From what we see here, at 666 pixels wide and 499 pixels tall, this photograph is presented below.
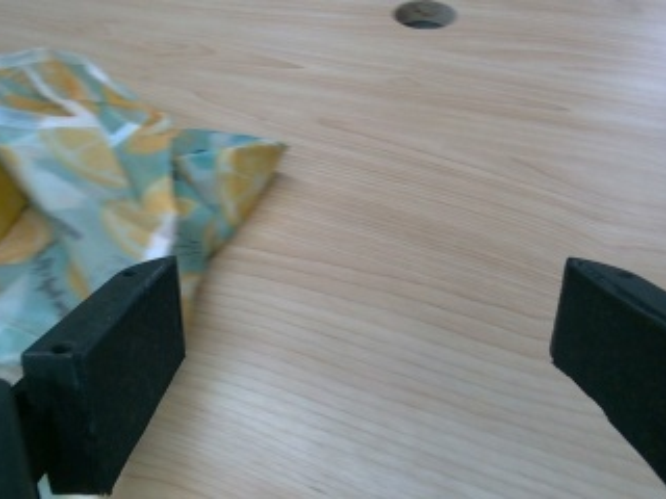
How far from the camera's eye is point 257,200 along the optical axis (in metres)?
0.237

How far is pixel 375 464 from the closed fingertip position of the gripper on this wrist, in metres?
0.080

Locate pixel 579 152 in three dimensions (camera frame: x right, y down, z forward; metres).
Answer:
(0.136, -0.054, 0.251)

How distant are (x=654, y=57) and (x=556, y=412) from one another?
276 millimetres

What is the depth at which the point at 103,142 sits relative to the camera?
213 millimetres

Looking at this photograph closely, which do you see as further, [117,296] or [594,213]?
[594,213]

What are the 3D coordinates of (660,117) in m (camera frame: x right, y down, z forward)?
(0.193, -0.078, 0.267)

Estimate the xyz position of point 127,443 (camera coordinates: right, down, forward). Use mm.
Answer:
(-34, 32, 74)

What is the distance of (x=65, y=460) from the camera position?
66 millimetres

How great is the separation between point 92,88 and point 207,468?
0.211 meters

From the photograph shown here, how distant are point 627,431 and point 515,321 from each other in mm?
113

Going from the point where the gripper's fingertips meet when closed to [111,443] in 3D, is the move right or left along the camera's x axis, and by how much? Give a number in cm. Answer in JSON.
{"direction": "left", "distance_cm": 4.2}

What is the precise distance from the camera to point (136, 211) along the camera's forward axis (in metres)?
0.196

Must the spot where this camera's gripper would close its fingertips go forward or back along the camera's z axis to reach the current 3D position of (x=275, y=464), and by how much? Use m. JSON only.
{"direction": "forward", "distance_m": 0.045}

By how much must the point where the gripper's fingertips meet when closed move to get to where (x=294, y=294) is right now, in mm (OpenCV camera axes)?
(-25, 11, 88)

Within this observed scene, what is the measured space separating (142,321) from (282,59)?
0.939 ft

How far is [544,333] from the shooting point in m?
0.184

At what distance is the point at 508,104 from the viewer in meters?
0.280

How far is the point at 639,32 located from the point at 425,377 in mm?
320

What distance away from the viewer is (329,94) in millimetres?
294

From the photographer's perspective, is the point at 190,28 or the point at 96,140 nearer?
the point at 96,140

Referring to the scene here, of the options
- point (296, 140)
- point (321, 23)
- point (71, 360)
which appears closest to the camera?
point (71, 360)

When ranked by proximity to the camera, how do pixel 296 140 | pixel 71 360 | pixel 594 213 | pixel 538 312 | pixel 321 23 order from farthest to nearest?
pixel 321 23, pixel 296 140, pixel 594 213, pixel 538 312, pixel 71 360

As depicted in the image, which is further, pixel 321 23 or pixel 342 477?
pixel 321 23

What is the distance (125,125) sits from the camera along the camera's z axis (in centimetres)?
22.2

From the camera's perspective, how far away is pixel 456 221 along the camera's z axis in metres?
0.223

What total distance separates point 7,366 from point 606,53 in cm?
39.2
